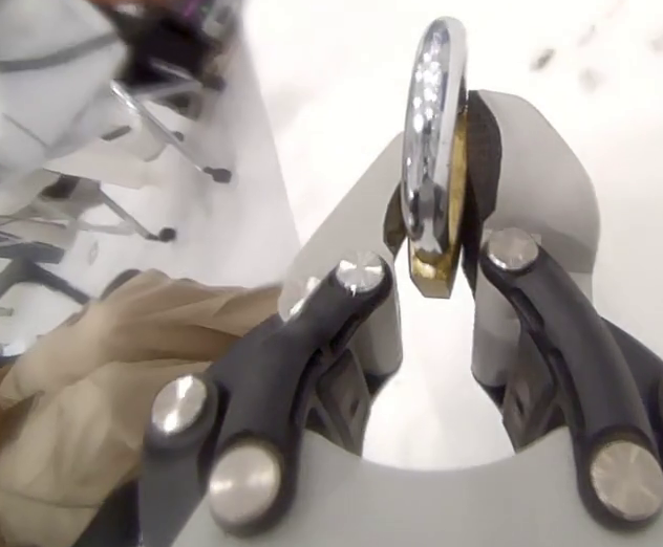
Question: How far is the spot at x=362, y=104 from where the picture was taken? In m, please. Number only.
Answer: 0.264

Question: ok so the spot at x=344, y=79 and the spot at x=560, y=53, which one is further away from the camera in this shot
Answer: spot at x=344, y=79

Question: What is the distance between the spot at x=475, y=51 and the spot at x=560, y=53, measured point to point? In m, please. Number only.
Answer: 0.045

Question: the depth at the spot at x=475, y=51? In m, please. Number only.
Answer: 0.197

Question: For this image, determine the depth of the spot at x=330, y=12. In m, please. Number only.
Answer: 0.306

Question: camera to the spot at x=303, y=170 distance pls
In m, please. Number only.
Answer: 0.309

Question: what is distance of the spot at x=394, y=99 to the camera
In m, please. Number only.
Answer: 0.241

